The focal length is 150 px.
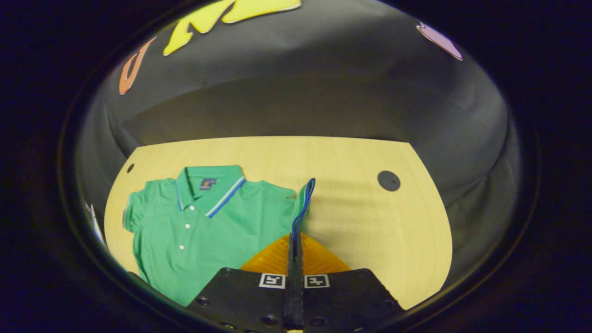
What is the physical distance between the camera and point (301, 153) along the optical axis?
1.069ft

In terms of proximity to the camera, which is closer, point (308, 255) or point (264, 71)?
point (308, 255)

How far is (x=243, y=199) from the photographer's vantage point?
241 millimetres

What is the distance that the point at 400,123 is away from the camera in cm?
28.8

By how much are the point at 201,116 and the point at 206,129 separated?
2.01 inches

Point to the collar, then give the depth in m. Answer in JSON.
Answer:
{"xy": [210, 187], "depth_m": 0.256}

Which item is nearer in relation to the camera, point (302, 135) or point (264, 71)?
point (264, 71)

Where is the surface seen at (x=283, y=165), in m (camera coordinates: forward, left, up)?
(0.302, 0.029, 0.013)

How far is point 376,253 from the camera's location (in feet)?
0.567

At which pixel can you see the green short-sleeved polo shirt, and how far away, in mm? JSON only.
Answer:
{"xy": [203, 231], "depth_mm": 193}

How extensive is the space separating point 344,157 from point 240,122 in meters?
0.263

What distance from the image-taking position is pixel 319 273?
7.2 centimetres

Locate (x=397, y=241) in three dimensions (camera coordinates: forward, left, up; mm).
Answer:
(180, -172, -138)

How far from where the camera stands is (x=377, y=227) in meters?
0.203

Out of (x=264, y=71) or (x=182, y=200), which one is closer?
(x=264, y=71)

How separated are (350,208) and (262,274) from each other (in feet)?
0.663

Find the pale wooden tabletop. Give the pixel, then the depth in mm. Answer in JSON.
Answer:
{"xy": [351, 157], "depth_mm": 316}

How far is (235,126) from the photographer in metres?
0.332

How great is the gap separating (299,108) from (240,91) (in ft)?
0.427

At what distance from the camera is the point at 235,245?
181mm
